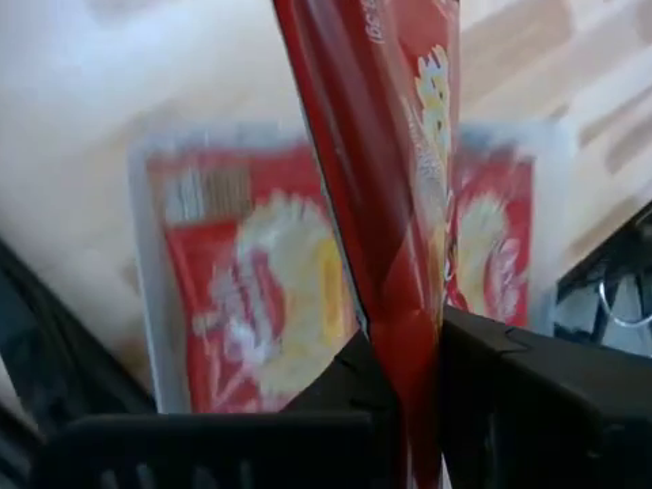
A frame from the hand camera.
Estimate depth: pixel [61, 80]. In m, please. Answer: That's 0.222m.
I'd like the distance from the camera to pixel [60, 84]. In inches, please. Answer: Estimated at 8.8in.
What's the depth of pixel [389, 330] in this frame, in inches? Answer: Looks like 3.0in.
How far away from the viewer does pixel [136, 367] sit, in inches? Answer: Approximately 10.7in.
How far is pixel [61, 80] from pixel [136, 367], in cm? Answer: That's roughly 16.0cm.
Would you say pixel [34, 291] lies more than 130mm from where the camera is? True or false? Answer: True
